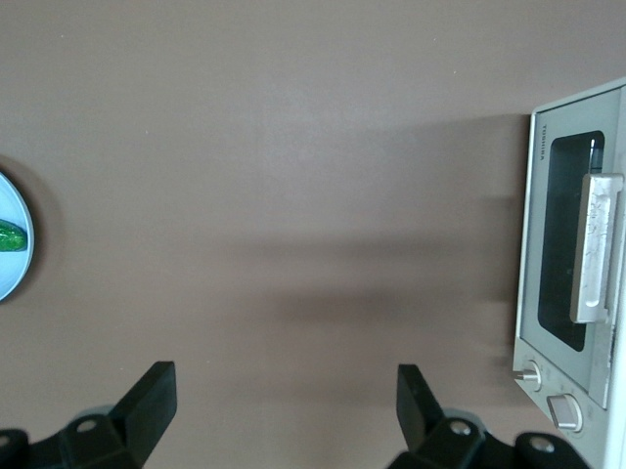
Taken left-right from the claw, the silver handle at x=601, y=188 is located 250 millimetres right.
In the wrist view, the vertical jog that puts the tool tip in line with the silver handle is 72 millimetres up.
The approach-axis offset between the TCP and the silver handle is 174 millimetres.
